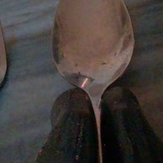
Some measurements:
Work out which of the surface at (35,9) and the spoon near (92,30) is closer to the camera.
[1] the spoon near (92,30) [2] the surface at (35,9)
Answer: 1
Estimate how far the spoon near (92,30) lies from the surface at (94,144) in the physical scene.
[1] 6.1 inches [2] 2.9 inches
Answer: 2
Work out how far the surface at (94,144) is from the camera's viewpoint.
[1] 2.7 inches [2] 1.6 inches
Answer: 1
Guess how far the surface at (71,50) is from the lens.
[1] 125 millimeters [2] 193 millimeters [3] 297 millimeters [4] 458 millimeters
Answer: 1
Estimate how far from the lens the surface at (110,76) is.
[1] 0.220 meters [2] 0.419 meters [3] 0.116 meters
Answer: 3
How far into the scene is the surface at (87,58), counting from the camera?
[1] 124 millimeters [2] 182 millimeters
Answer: 1
